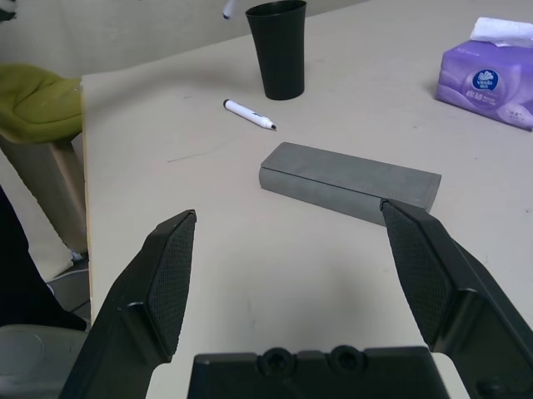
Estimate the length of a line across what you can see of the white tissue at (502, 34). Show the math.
Actual size ~ 2.6 cm
Edges: (501, 45), (504, 20)
Size in the image = sqrt((504 - 501)**2 + (45 - 20)**2) = 25 px
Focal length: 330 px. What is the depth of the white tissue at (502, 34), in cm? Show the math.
Distance from the camera = focal length * actual size / size in the image = 330 * 2.6 / 25 = 34.3 cm
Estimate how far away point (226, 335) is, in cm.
22.4
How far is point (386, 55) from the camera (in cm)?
56.0
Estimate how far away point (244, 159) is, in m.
0.39
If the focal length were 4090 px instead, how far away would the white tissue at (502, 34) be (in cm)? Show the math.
Distance from the camera = focal length * actual size / size in the image = 4090 * 2.6 / 25 = 425.4 cm
